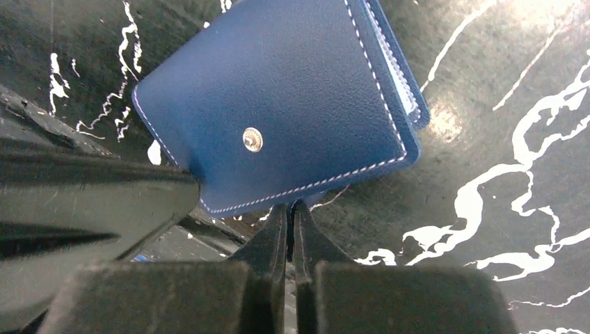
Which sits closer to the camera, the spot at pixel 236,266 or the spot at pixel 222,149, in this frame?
The spot at pixel 236,266.

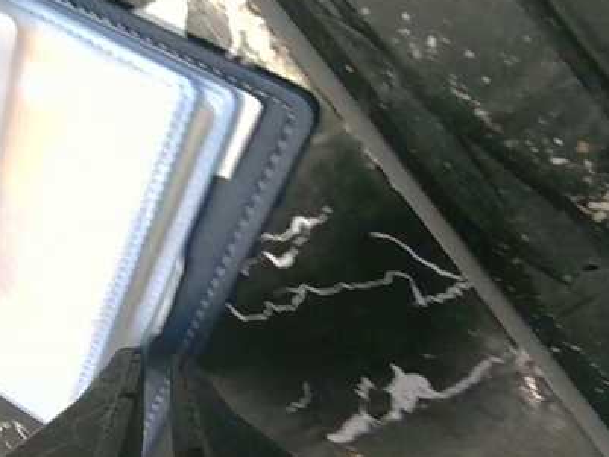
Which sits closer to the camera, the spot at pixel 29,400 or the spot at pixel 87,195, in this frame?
The spot at pixel 87,195.

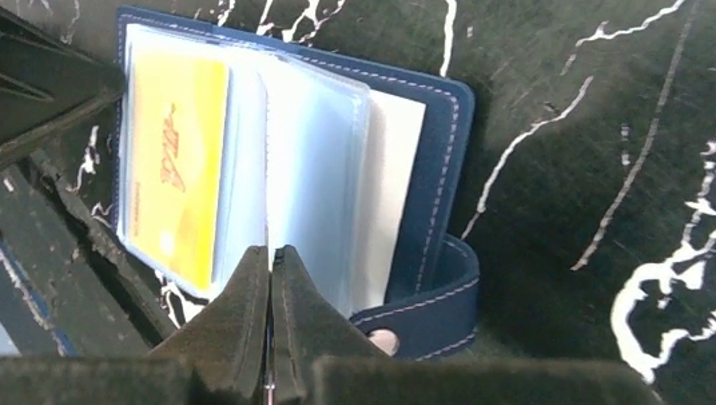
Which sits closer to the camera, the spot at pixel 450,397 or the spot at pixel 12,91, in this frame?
The spot at pixel 450,397.

